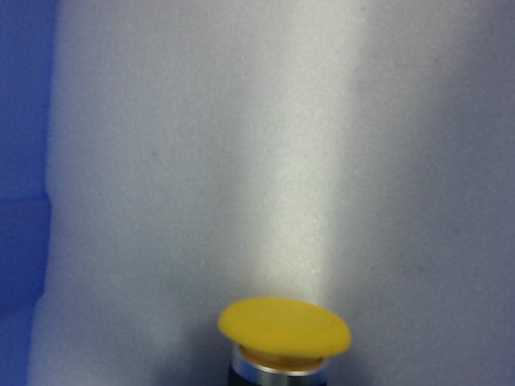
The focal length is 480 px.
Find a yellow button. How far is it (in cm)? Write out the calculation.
Location: (269, 325)
Edge pixels: (219, 320), (350, 335)
Size in the image = √((350 - 219)² + (335 - 320)²) = 132 px
Actual size ≈ 4.2 cm
Depth = focal length × actual size / size in the image = 480 × 4.2 / 132 = 15.3 cm
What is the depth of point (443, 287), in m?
0.164
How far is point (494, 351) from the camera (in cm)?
16.7
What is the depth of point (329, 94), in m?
0.156
